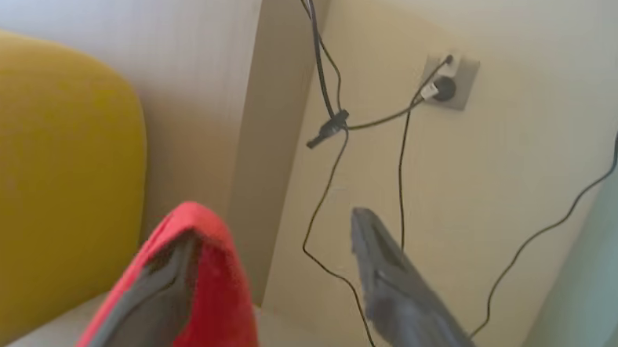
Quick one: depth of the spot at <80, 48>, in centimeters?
about 63.8 cm

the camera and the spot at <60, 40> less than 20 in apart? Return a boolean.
false

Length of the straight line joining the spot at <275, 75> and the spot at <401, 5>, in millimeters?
about 262 mm

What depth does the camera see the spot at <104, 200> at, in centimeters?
about 55.3 cm

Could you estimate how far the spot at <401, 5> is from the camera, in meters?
about 0.678 m

